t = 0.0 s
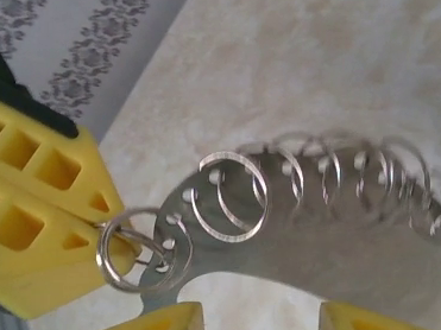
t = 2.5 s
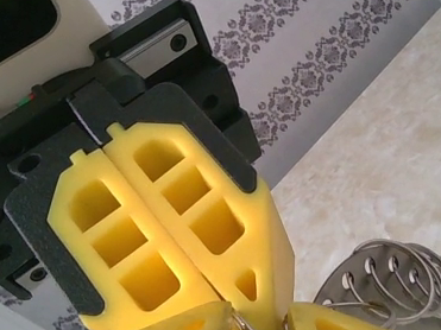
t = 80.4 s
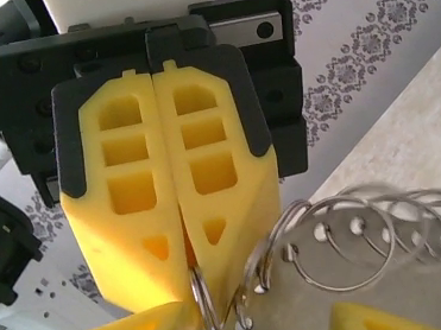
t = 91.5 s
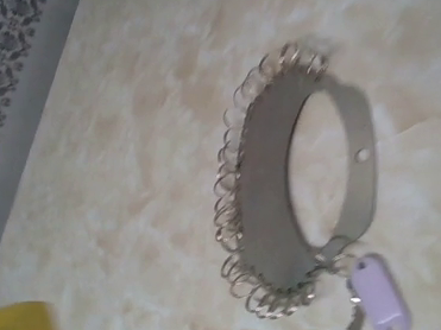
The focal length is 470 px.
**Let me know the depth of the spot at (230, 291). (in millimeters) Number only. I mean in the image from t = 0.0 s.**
381

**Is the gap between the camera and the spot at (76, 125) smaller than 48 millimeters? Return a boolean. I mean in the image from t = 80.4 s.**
False

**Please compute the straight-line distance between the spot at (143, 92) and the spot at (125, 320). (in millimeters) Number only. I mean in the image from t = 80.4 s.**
60

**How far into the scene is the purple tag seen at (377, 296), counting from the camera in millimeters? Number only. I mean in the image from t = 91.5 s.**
264

